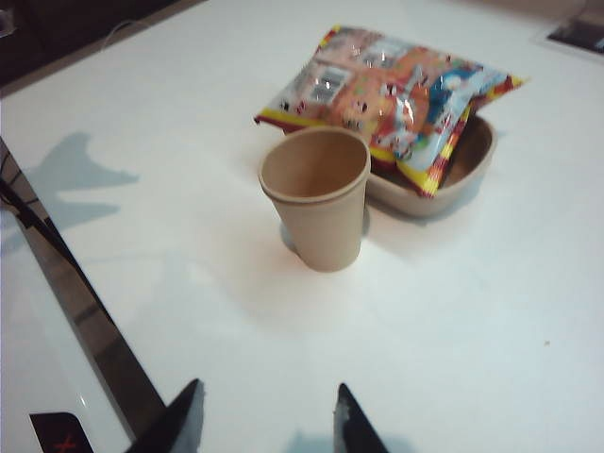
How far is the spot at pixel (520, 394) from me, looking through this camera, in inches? I'd estimate 10.6 in.
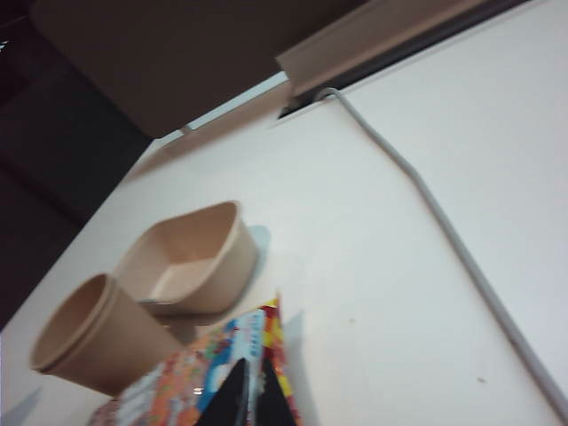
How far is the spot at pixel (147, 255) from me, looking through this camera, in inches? I'd estimate 18.2 in.
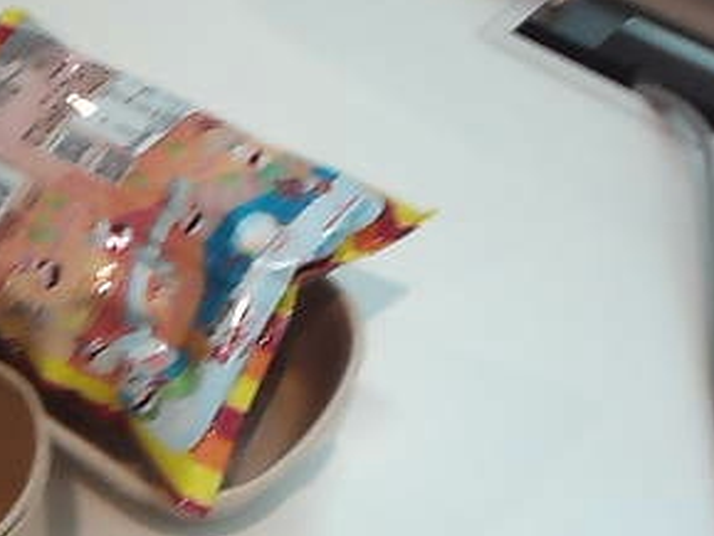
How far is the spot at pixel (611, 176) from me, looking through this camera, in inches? I'd estimate 21.1 in.
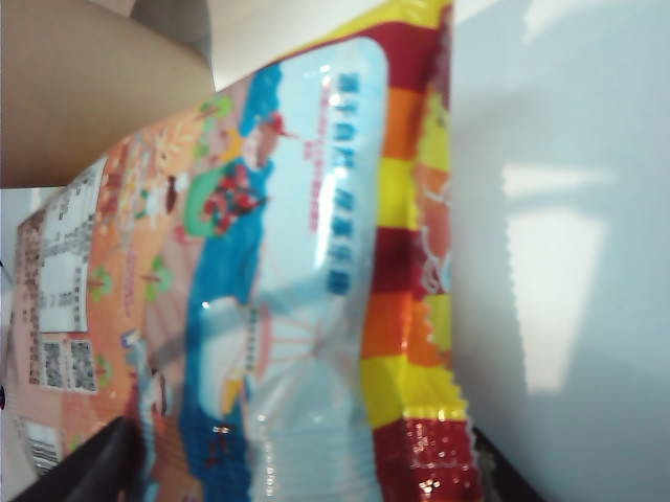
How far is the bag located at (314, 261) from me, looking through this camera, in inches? I'd estimate 2.8 in.
